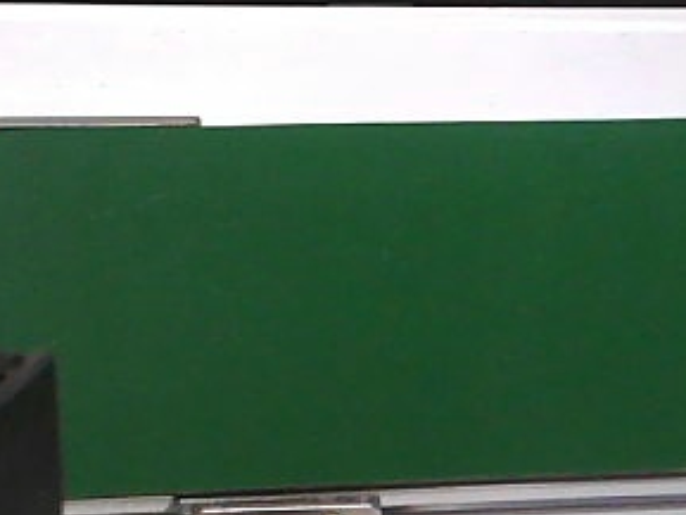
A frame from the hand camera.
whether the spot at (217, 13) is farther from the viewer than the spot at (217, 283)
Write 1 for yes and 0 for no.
1
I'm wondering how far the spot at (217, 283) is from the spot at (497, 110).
Measured point to point, the spot at (497, 110) and the spot at (217, 283) are 22.4 cm apart.
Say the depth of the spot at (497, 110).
The camera sees the spot at (497, 110) at a depth of 54.3 cm.
